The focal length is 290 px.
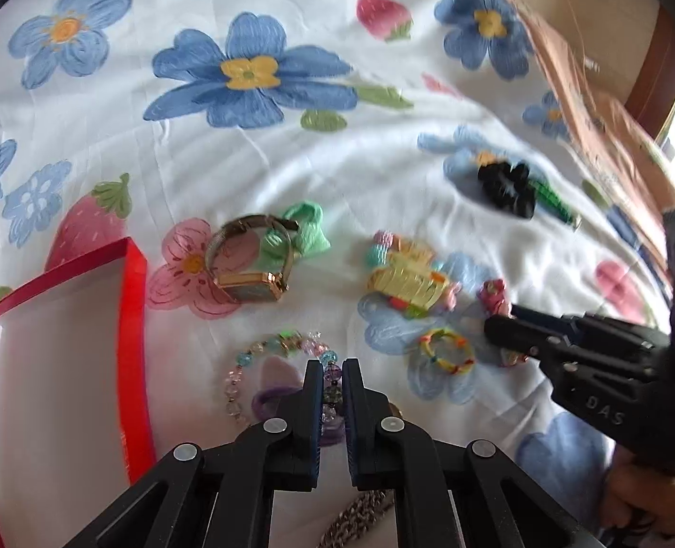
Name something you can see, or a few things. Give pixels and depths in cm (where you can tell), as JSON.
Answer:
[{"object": "purple hair tie", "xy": [267, 403]}, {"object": "mint bow", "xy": [302, 234], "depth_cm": 17.7}, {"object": "brown board", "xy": [650, 83]}, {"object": "red tray", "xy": [134, 330], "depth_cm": 13.0}, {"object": "gold watch", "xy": [250, 263], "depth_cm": 17.8}, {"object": "clear beaded bracelet", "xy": [280, 342]}]

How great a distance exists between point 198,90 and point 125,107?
0.099 meters

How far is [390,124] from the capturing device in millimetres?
293

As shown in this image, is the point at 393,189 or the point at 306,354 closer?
the point at 306,354

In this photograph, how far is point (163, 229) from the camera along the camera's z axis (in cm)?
18.7

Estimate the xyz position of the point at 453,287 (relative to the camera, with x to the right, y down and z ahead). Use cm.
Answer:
(7.5, 0.8, 18.0)

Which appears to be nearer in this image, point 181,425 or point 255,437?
point 255,437

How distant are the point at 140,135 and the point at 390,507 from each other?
1.244 feet

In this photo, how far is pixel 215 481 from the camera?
0.190 ft

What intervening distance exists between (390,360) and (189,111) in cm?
33.0

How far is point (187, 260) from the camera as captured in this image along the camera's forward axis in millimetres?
178

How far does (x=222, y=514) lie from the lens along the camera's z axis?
42 mm

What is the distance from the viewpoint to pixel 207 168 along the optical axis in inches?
8.51

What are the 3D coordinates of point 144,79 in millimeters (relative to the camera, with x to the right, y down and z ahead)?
(-253, -267, 263)

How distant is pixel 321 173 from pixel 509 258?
0.163m

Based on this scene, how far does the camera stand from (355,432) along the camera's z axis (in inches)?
3.05

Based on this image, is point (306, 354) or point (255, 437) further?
point (306, 354)

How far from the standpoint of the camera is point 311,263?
18.2 centimetres
